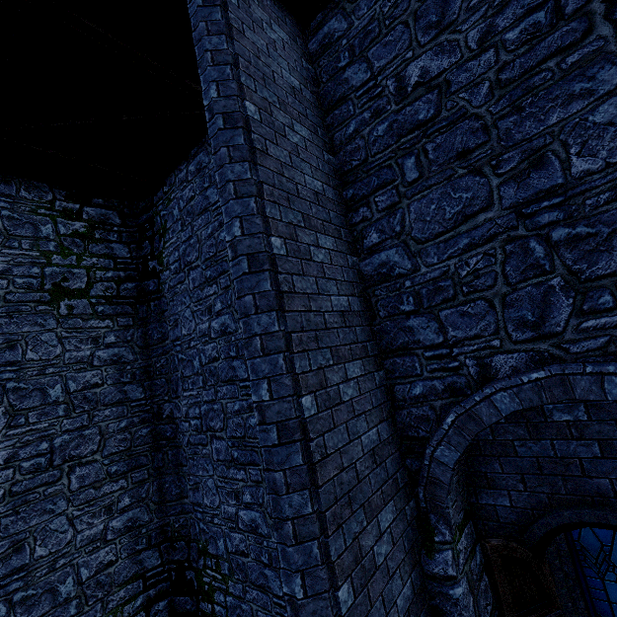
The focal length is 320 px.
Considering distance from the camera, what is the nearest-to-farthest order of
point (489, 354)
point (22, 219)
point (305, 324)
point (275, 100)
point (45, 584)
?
point (305, 324)
point (489, 354)
point (275, 100)
point (45, 584)
point (22, 219)

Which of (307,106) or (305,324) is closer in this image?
(305,324)

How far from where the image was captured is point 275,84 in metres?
3.76

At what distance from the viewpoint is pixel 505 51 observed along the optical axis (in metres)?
3.14

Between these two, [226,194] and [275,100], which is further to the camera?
[275,100]

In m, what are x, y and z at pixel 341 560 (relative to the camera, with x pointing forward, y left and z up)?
(2.60, -0.27, -2.06)

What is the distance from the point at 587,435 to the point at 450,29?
182 inches

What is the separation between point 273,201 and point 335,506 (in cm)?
285

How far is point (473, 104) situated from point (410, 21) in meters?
1.46

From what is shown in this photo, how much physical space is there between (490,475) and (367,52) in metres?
5.57

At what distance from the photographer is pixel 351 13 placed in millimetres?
4283

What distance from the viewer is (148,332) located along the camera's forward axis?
7.79 metres

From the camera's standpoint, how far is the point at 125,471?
22.7 ft

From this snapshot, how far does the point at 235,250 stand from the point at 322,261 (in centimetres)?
102

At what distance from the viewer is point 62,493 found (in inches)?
239

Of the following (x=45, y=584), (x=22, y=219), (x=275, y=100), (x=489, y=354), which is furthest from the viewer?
(x=22, y=219)

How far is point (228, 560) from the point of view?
236 inches

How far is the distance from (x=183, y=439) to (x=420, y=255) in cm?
638

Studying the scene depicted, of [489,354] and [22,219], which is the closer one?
[489,354]

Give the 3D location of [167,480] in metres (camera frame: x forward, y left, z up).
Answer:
(7.19, 3.19, -3.88)

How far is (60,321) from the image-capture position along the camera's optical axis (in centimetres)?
671

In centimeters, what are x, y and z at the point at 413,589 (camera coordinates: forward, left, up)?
(325, -107, -288)

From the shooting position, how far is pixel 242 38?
3467 mm
